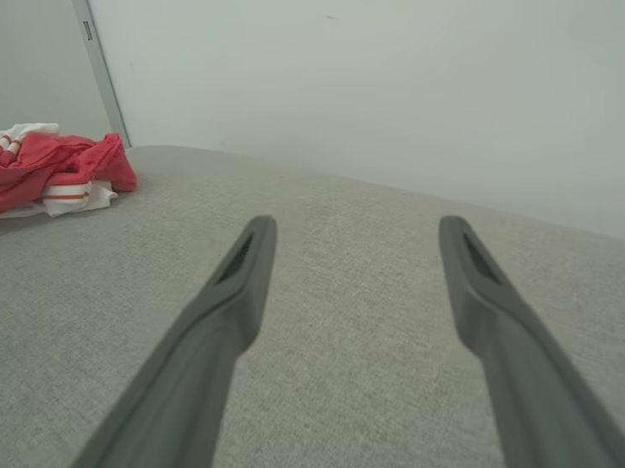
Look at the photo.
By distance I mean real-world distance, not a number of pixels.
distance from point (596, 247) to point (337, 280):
0.207 meters
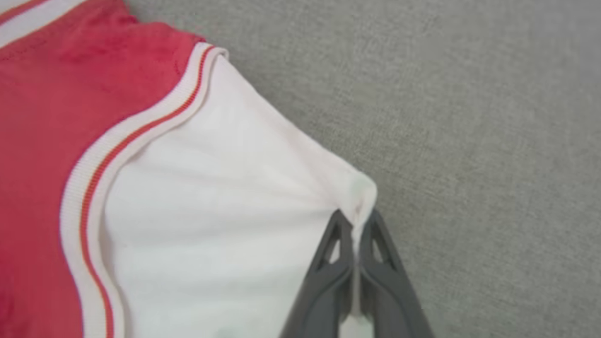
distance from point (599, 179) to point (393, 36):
0.134 meters
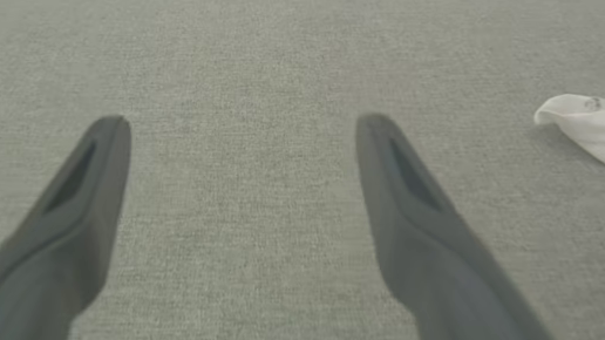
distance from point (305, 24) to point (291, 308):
0.224 meters
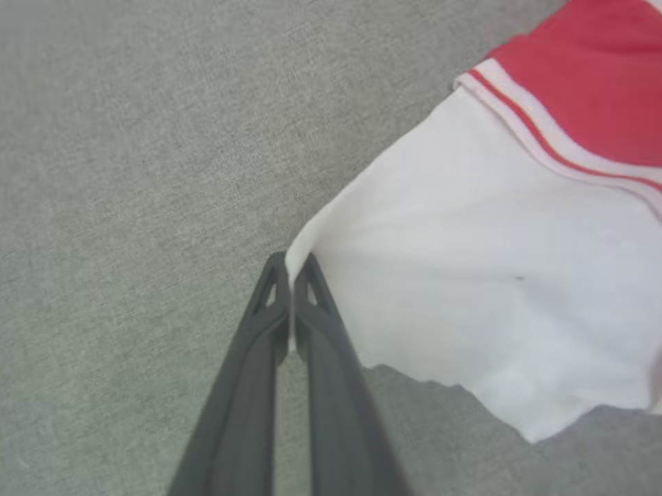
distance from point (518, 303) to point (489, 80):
0.090 meters
